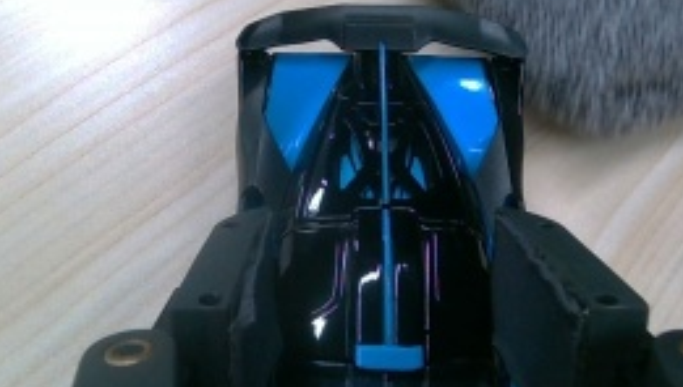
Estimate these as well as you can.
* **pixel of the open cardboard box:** not in the image
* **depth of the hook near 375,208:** not in the image
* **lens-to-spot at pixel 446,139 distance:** 0.112 meters
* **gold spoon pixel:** not in view
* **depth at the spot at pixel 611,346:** 0.067 meters
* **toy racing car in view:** yes
